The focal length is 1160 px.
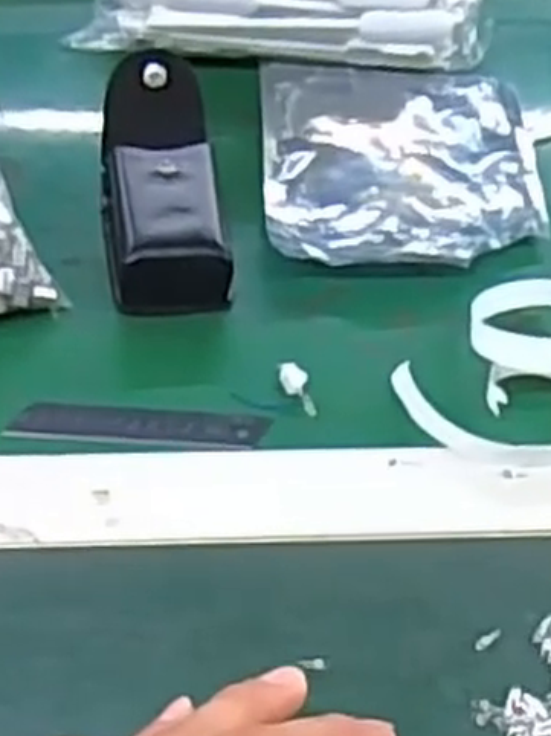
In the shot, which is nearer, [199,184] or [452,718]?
[452,718]

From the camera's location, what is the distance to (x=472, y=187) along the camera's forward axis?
1.769 feet

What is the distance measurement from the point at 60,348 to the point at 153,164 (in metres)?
0.091

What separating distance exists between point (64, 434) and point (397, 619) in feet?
0.481

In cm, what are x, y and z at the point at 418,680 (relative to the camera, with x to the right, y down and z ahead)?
(4.9, 10.5, 38.6)

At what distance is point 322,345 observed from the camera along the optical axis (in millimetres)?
484

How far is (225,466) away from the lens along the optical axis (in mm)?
440

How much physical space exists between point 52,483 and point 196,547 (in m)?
0.060

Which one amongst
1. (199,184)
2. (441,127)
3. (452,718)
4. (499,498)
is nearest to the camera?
(452,718)

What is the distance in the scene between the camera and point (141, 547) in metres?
0.407

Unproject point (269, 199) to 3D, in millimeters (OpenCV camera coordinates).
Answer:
(-3, -73, 521)

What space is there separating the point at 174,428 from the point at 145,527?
0.054m

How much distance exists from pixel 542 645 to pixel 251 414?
14.3cm

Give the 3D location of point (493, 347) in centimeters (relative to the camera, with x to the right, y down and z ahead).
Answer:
(8.8, -0.8, 47.9)

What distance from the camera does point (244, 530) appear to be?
0.417 metres

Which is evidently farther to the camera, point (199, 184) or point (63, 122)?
point (63, 122)

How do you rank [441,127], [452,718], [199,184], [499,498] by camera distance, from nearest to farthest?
[452,718] < [499,498] < [199,184] < [441,127]

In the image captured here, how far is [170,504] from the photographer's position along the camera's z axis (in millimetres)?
422

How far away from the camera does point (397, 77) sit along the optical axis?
0.583 meters

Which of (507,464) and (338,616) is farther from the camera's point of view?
(507,464)

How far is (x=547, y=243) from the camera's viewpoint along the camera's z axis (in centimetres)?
53.0

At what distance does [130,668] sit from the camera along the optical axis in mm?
384

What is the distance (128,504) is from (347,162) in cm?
20.3
